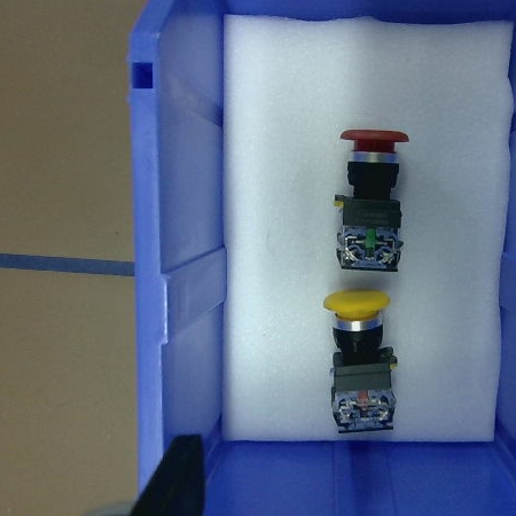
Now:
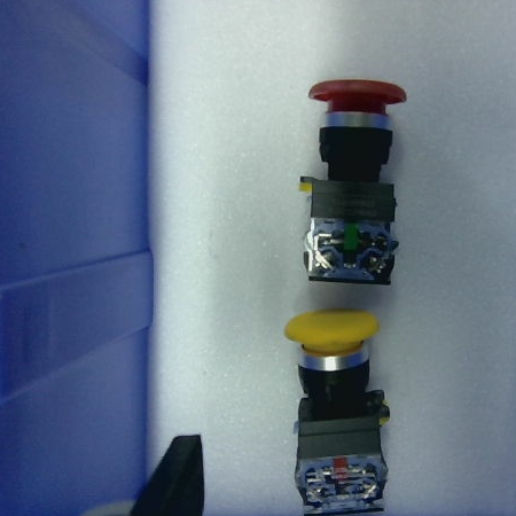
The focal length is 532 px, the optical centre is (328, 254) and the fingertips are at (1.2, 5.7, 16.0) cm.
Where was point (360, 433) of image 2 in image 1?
[377, 374]
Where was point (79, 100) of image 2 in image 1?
[191, 148]
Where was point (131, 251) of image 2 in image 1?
[215, 248]
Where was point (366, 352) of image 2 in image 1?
[380, 319]
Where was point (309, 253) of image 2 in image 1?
[341, 250]
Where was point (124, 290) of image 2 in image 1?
[213, 275]
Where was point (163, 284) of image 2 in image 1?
[234, 271]
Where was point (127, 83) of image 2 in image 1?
[212, 128]
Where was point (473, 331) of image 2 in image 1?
[456, 305]
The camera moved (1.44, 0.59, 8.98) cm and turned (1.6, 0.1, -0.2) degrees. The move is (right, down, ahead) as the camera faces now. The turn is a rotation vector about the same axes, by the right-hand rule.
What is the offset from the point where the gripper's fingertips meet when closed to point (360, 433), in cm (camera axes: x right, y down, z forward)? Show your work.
Same point in image 1: (377, 374)
Lens distortion: small
With the camera's turn undone = (377, 374) rotated by (-1.6, -0.1, 0.2) degrees = (376, 390)
Shift in y = 390 − 433 = -43 px
Pixels from centre = 390 − 254 = 136 px
Depth = (focal length × move down − pixels from centre × move ahead) ÷ shift = (532 × 0.59 − 136 × 8.98) ÷ (-43) = (313.88 − 1221.28) ÷ (-43) = -907.4 ÷ (-43) = 21.1 cm
Right of the camera = (x − centre x) × depth ÷ focal length = (360 − 328) × 21.1 ÷ 532 = 1.3 cm
Down from the camera = (y − centre y) × depth ÷ focal length = (433 − 254) × 21.1 ÷ 532 = 7.1 cm
From the fingertips = (right, down, depth) − fingertips = (1.3, 7.1, 21.1) − (1.2, 5.7, 16.0) = (0.1, 1.4, 5.1) cm
Between the fingers? no
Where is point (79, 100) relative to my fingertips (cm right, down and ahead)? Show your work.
Same point in image 1: (191, 148)
Lens distortion: small
With the camera's turn undone = (191, 148) rotated by (-1.6, -0.1, 0.2) degrees = (191, 163)
Shift in x = 191 − 79 = 112 px
Pixels from centre = 191 − 328 = -137 px
Depth = (focal length × move right − pixels from centre × move ahead) ÷ shift = (532 × 1.44 − (-137) × 8.98) ÷ 112 = (766.08 − (-1230.26)) ÷ 112 = 1996.34 ÷ 112 = 17.8 cm
Right of the camera = (x − centre x) × depth ÷ focal length = (79 − 328) × 17.8 ÷ 532 = -8.3 cm
Down from the camera = (y − centre y) × depth ÷ focal length = (100 − 254) × 17.8 ÷ 532 = -5.2 cm
From the fingertips = (right, down, depth) − fingertips = (-8.3, -5.2, 17.8) − (1.2, 5.7, 16.0) = (-9.5, -10.9, 1.8) cm
Between the fingers? no
